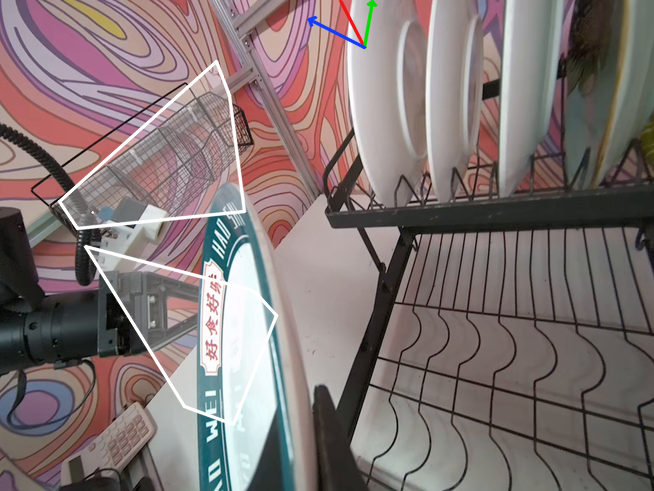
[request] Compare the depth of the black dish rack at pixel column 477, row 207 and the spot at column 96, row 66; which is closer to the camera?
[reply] The black dish rack at pixel column 477, row 207
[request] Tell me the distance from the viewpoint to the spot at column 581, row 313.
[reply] 33.8 cm
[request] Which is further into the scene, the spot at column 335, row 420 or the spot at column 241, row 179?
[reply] The spot at column 241, row 179
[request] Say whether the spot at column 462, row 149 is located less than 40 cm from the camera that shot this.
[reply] Yes
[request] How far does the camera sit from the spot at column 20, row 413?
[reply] 45.6 cm
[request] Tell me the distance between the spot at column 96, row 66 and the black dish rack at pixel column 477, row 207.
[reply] 68.5 cm
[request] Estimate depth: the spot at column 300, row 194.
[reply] 89.3 cm
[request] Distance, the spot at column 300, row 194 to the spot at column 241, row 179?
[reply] 21.5 cm
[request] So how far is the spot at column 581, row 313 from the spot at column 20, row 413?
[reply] 89.0 cm
